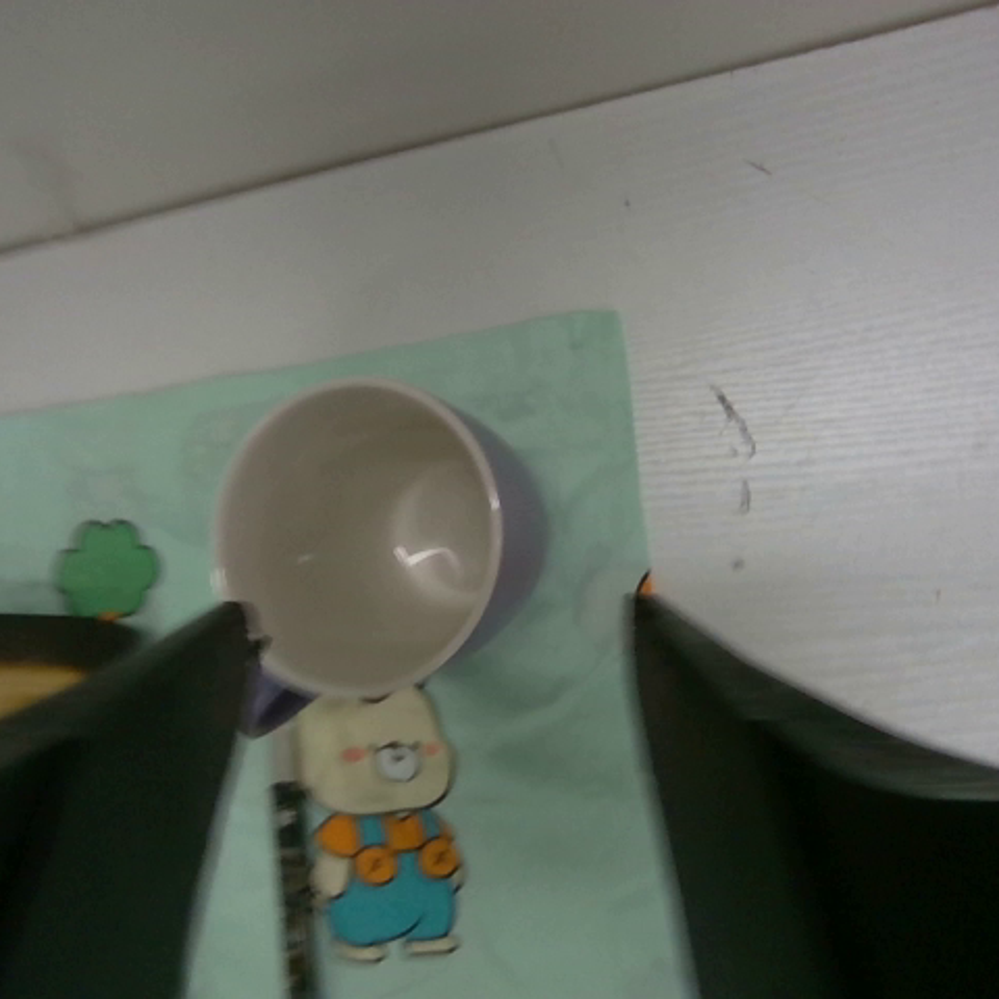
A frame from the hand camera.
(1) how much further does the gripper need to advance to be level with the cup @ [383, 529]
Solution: 11.0 cm
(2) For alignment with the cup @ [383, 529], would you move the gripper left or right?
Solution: Left
